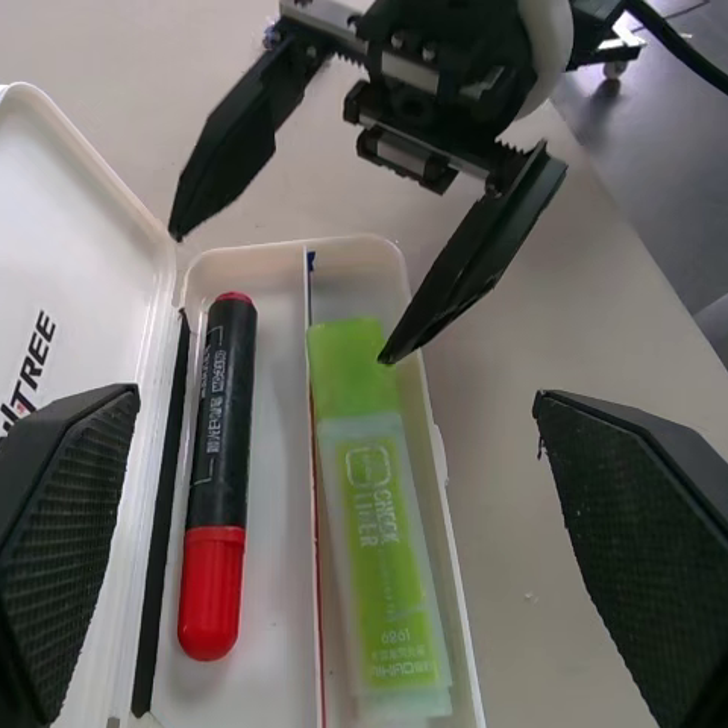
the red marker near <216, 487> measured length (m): 0.12
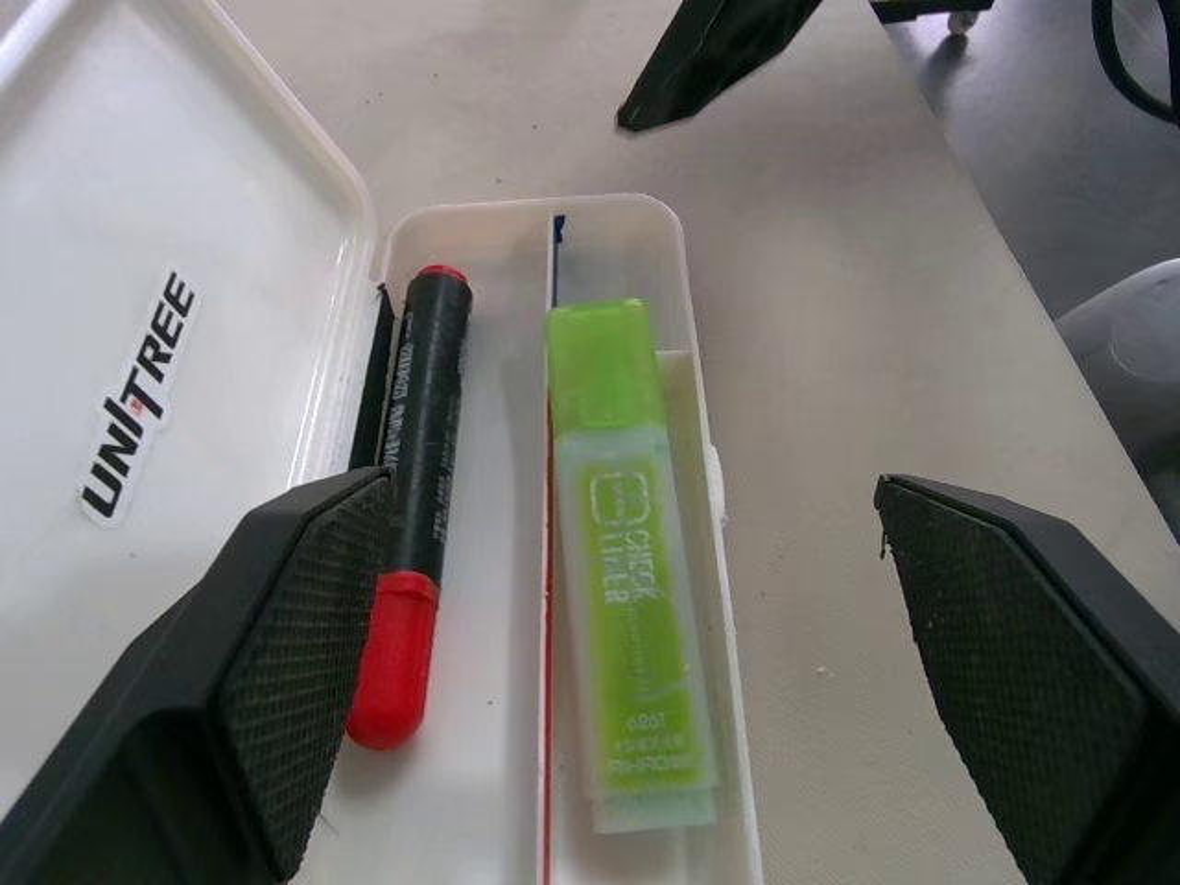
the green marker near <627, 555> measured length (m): 0.11
